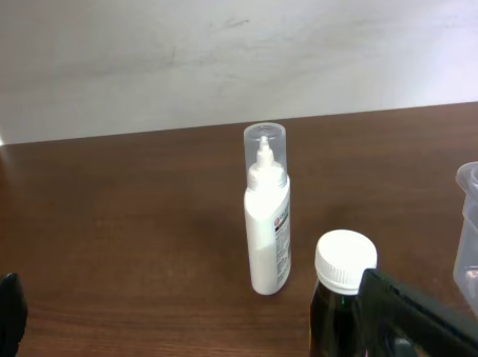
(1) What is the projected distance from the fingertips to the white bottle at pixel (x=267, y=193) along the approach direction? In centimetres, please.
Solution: 14.2
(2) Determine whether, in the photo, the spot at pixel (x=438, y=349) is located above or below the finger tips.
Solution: below
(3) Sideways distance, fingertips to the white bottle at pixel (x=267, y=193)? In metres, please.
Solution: 0.053 right
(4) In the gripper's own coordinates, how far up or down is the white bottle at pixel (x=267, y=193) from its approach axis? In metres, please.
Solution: 0.052 down
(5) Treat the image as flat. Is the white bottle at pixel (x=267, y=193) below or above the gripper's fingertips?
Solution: above
